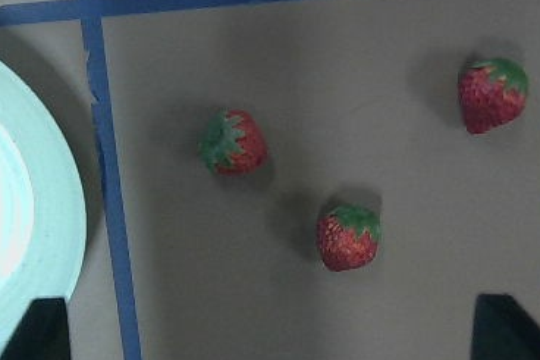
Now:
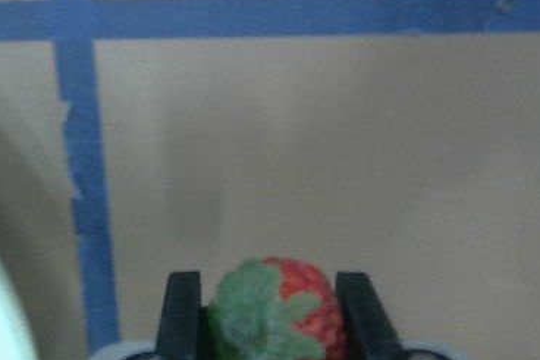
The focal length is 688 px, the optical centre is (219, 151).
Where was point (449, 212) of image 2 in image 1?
[287, 93]
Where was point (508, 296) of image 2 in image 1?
[323, 137]
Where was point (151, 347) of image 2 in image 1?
on the gripper
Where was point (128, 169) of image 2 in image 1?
[121, 84]
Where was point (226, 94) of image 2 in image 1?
[169, 40]
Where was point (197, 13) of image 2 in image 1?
[151, 0]
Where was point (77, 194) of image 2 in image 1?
[95, 100]
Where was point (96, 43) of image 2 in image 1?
[102, 18]
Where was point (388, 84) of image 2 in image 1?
[247, 29]
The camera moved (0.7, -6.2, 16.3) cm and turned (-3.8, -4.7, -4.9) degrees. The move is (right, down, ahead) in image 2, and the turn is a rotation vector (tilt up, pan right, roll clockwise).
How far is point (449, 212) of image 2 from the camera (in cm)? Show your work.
In image 1: (287, 93)
Lens distortion: small
Corrected for the turn = (287, 93) rotated by (3.8, 4.7, 4.9) degrees = (352, 54)
Parallax in y = 54 − 212 = -158 px
Pixels from centre = 54 − 151 = -97 px
Depth = (focal length × move down − pixels from centre × move ahead) ÷ parallax = (688 × (-6.2) − (-97) × 16.3) ÷ (-158) = (-4265.6 − (-1581.1)) ÷ (-158) = -2684.5 ÷ (-158) = 17.0 cm
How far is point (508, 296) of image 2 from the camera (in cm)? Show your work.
In image 1: (323, 137)
Lens distortion: small
Corrected for the turn = (323, 137) rotated by (3.8, 4.7, 4.9) degrees = (385, 102)
Parallax in y = 102 − 296 = -194 px
Pixels from centre = 102 − 151 = -49 px
Depth = (focal length × move down − pixels from centre × move ahead) ÷ parallax = (688 × (-6.2) − (-49) × 16.3) ÷ (-194) = (-4265.6 − (-798.7)) ÷ (-194) = -3466.9 ÷ (-194) = 17.9 cm
